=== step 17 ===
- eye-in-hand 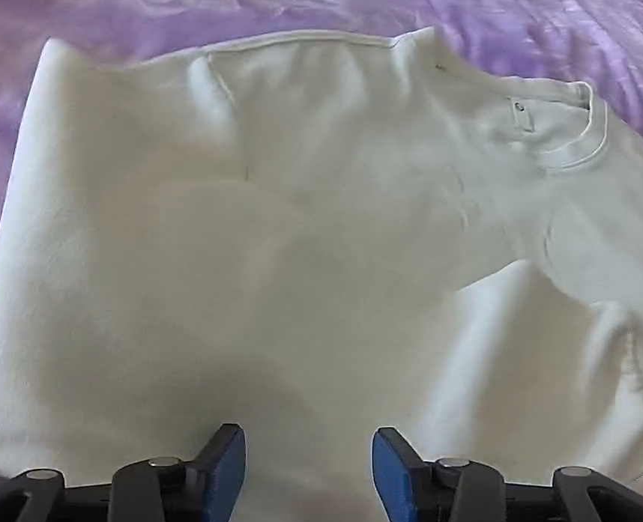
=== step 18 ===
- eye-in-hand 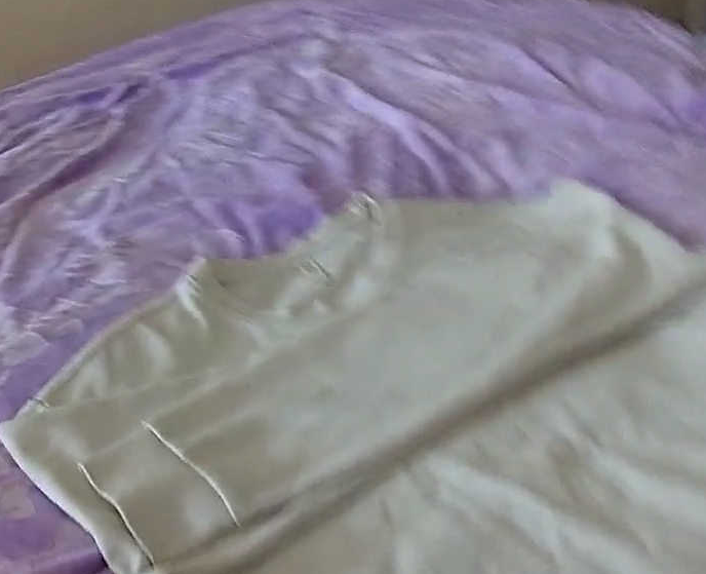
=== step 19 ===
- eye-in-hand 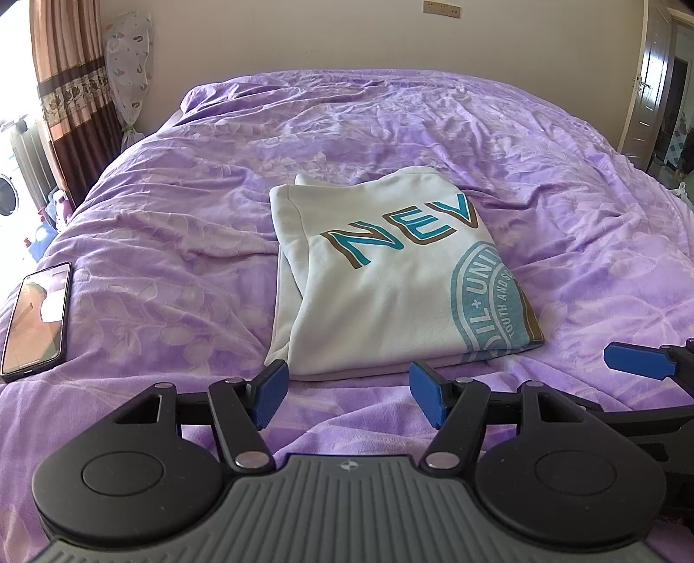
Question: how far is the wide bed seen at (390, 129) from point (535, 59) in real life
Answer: 195.6 centimeters

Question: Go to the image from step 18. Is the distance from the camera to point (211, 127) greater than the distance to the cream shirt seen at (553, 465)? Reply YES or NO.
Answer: YES

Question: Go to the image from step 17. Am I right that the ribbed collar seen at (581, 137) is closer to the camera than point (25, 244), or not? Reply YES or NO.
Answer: NO

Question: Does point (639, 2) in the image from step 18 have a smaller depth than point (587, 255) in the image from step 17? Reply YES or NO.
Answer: NO

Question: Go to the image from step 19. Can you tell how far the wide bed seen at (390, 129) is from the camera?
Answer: 63.3 centimeters

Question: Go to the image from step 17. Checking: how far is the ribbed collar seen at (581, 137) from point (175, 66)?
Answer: 29.8 centimeters

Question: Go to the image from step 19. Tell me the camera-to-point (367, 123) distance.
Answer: 65.1 centimeters

